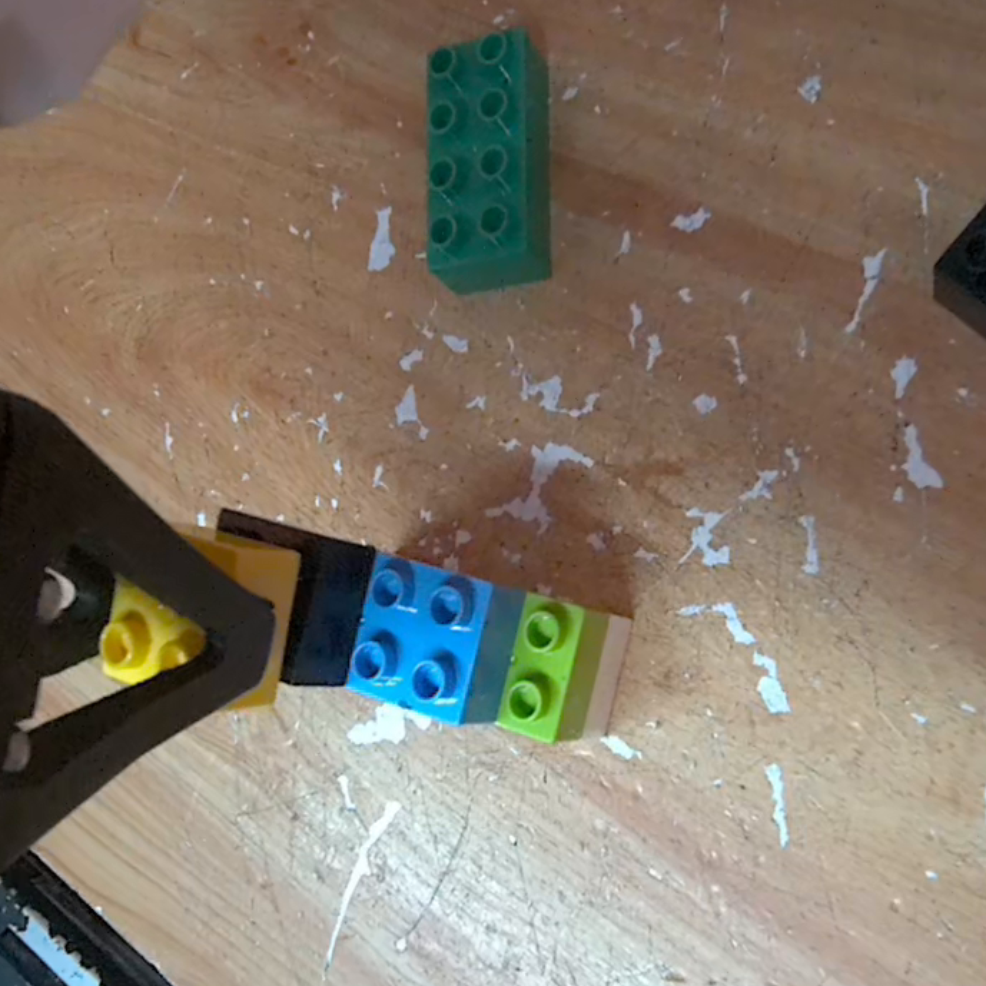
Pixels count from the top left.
In reality, the dark green brick near 491,115 is 3.4 centimetres wide.
